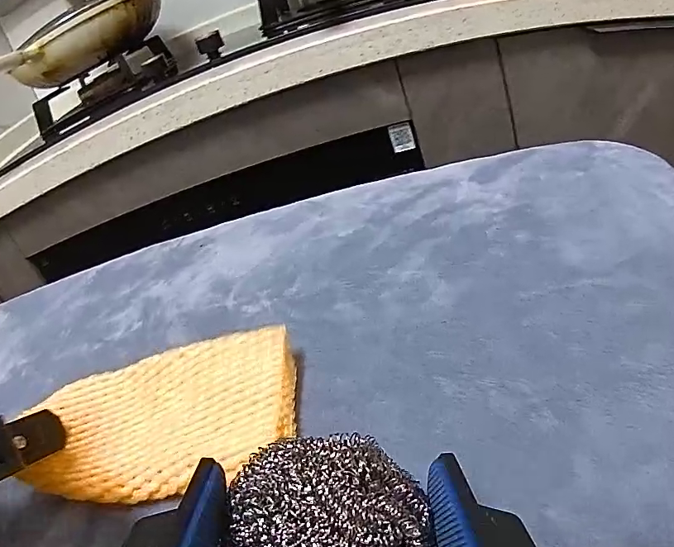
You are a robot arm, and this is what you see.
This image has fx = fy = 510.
From where this photo was taken, how far away is the spot at pixel x=428, y=27 in inches? Answer: Approximately 20.1 inches.
In this image, is the spot at pixel x=292, y=107 over 10 inches away from the camera? Yes or no? Answer: Yes.
Estimate the distance between the camera and the spot at pixel x=207, y=291. (Unit: inches) Answer: Approximately 11.6 inches.
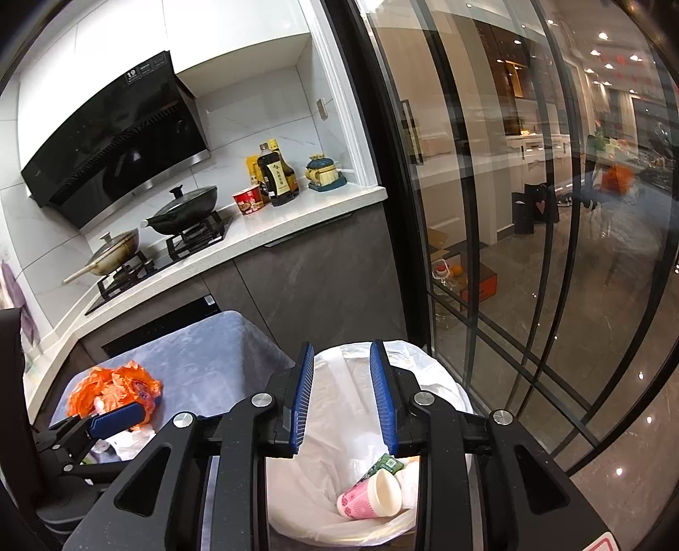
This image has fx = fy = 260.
From where this photo was taken, how far away is the spot at pixel x=256, y=472 in inches? Answer: Approximately 2.0 inches.
In this image, is the spot at pixel x=202, y=124 over 30 inches away from the camera? Yes or no? Answer: Yes.
Estimate the distance between the camera and the spot at pixel x=194, y=337. (Unit: inches) Answer: Approximately 19.0 inches.
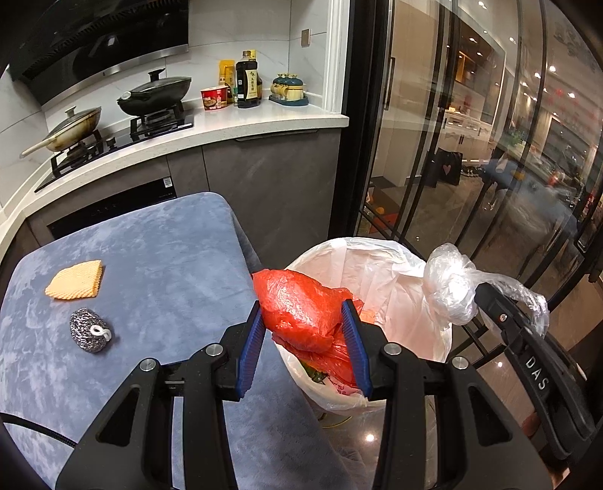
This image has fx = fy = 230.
From where this photo was taken, how far away is the spot at pixel x=422, y=315 in inches? Answer: Approximately 12.4 inches.
In this image, is the spot at pixel x=277, y=278 over 3.2 inches away from the camera? Yes or no? Answer: Yes.
Estimate the distance between the camera and the spot at pixel x=296, y=420. (Unit: inches) Answer: Approximately 7.2 inches.
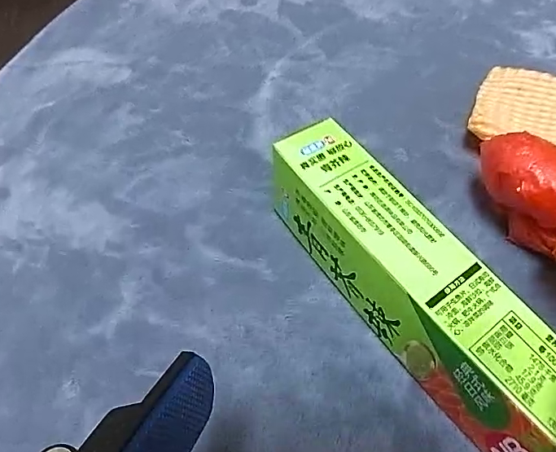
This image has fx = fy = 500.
From where this photo was taken, how far away is the spot at pixel x=372, y=42 in inches? Answer: Approximately 11.3 inches.
In this image, is the spot at pixel x=50, y=190 over 20 inches away from the camera? Yes or no? Answer: No.
Estimate the distance between the camera and the spot at pixel x=370, y=378. (Unit: inches) Answer: Approximately 7.0 inches.
